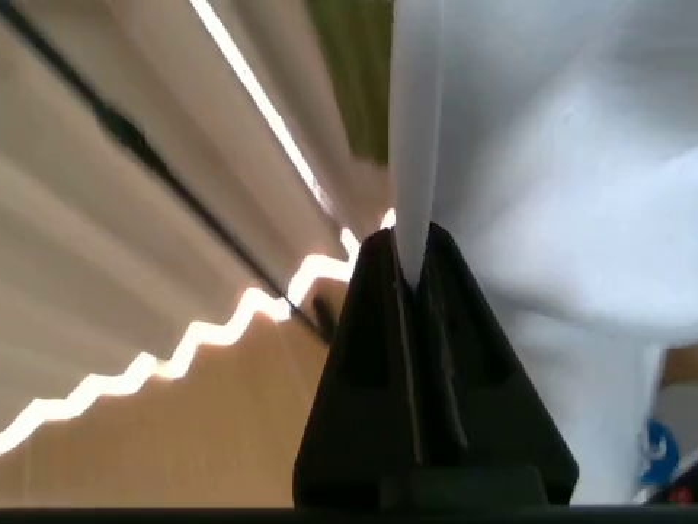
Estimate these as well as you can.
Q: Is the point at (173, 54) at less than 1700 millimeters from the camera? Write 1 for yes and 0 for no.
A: 1
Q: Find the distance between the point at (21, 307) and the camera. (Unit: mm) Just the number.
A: 995
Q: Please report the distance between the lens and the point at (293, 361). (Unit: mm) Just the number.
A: 1228
